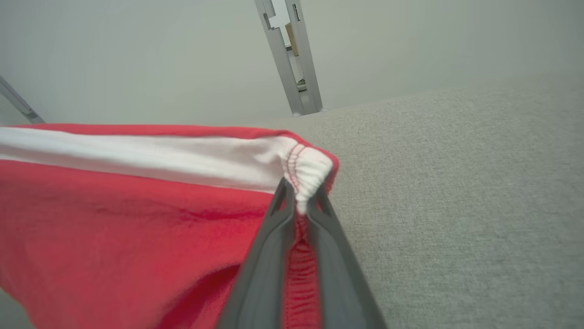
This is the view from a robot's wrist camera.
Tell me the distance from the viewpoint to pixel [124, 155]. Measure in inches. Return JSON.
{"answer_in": 4.7}
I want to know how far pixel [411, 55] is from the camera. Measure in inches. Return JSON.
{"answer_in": 20.8}
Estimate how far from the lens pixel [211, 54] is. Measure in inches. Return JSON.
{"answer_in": 23.6}
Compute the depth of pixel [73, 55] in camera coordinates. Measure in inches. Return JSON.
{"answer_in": 25.6}
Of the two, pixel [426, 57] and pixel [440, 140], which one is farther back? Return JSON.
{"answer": "pixel [426, 57]"}
